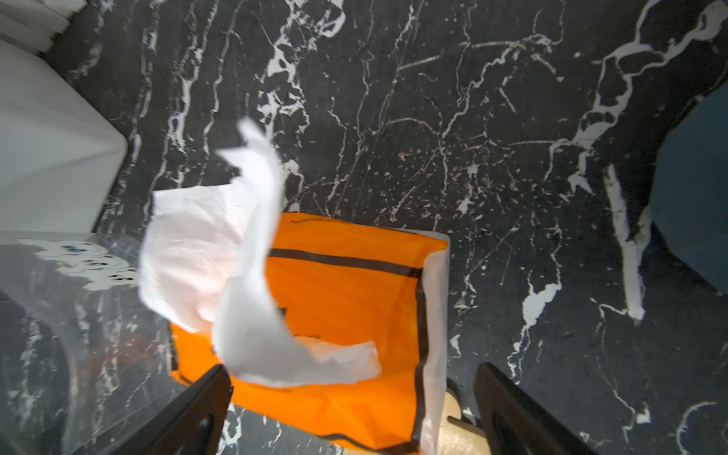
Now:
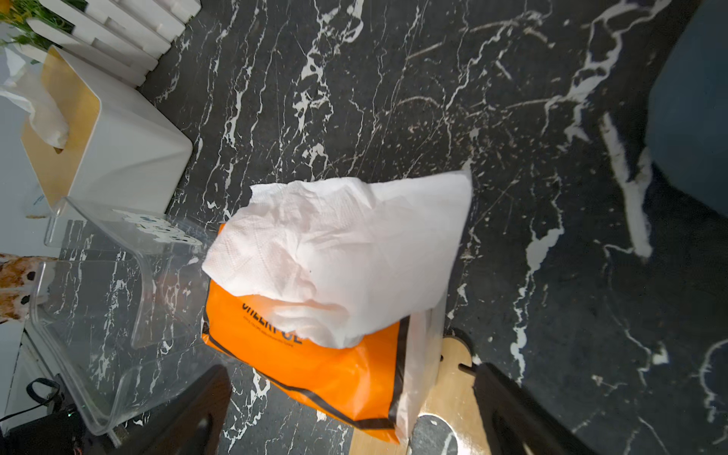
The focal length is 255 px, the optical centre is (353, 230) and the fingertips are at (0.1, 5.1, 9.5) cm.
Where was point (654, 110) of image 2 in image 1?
[662, 172]
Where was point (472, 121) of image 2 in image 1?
[471, 156]
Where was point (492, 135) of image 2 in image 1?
[492, 175]
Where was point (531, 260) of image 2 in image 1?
[527, 315]
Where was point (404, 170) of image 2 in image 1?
[394, 203]
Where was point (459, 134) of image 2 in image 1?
[456, 169]
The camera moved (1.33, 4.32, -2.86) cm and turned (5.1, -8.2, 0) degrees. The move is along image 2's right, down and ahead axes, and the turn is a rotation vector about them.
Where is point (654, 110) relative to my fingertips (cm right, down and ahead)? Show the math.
Match in image 1: (662, 172)
Lens distortion: small
With the camera's turn undone = (662, 172) rotated by (-5.1, 8.2, 0) degrees = (764, 185)
Parallax in x = 764 - 654 = 110 px
Pixels from centre = 764 - 353 = 411 px
Depth = (focal length * move right - pixels from centre * move ahead) / parallax = (255 * 1.33 - 411 * (-2.86)) / 110 = (339.15 - (-1175.46)) / 110 = 1514.61 / 110 = 13.8 cm
Right of the camera: about 16.4 cm
Down from the camera: about -6.1 cm
Offset = (right, down, depth) - fingertips = (16.4, -6.1, 13.8) - (0.1, 5.1, 9.5) = (16.3, -11.2, 4.3) cm
Would the fingertips close on that exact spot? no
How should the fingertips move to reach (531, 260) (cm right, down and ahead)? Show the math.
Match in image 1: (527, 315)
Lens distortion: small
With the camera's turn undone = (527, 315) rotated by (-5.1, 8.2, 0) degrees = (595, 354)
Parallax in y = 354 - 260 = 94 px
Pixels from centre = 354 - 230 = 124 px
Depth = (focal length * move down - pixels from centre * move ahead) / parallax = (255 * 4.32 - 124 * (-2.86)) / 94 = (1101.6 - (-354.64)) / 94 = 1456.24 / 94 = 15.5 cm
Right of the camera = (x - centre x) * depth / focal length = (531 - 353) * 15.5 / 255 = 10.8 cm
Down from the camera = (y - centre y) * depth / focal length = (260 - 230) * 15.5 / 255 = 1.8 cm
Offset = (right, down, depth) - fingertips = (10.8, 1.8, 15.5) - (0.1, 5.1, 9.5) = (10.7, -3.3, 6.0) cm
Would the fingertips close on that exact spot? no
